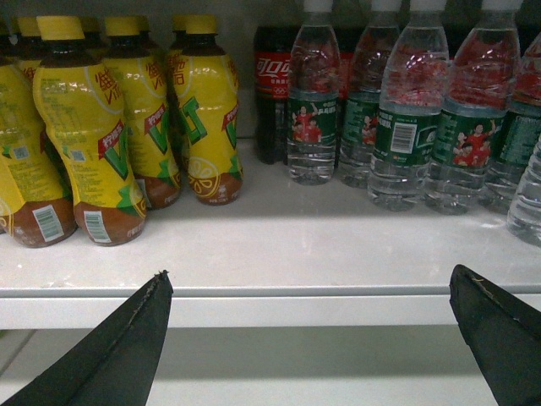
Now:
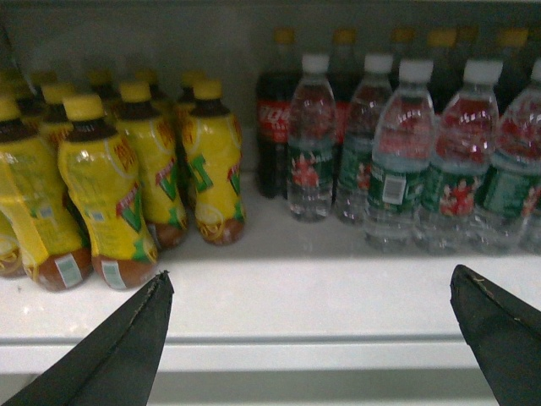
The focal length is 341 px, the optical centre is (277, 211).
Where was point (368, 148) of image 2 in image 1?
[375, 97]
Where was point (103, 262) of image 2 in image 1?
[85, 213]
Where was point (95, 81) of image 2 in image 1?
hidden
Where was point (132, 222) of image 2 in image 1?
[117, 167]
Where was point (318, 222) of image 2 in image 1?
[320, 185]
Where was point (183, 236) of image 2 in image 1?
[174, 195]
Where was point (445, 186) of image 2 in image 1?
[460, 132]
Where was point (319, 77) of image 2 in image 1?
[321, 20]
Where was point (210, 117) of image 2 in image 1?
[203, 55]
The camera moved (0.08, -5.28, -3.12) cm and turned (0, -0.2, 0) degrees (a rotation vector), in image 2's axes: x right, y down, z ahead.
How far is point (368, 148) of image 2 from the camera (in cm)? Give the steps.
Match in image 1: (375, 97)
Lens distortion: small
Corrected for the turn = (375, 97) rotated by (0, 0.2, 0) degrees = (376, 97)
Parallax in y = 97 − 148 = -51 px
Pixels from centre = 97 − 211 = -114 px
Depth = (focal length × move down − pixels from centre × move ahead) ÷ parallax = (341 × (-5.28) − (-114) × (-3.12)) ÷ (-51) = (-1800.48 − 355.68) ÷ (-51) = -2156.16 ÷ (-51) = 42.3 cm
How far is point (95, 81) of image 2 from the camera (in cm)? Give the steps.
Match in image 1: hidden, so can't triangulate
Depth by eye ≈ 44.2 cm
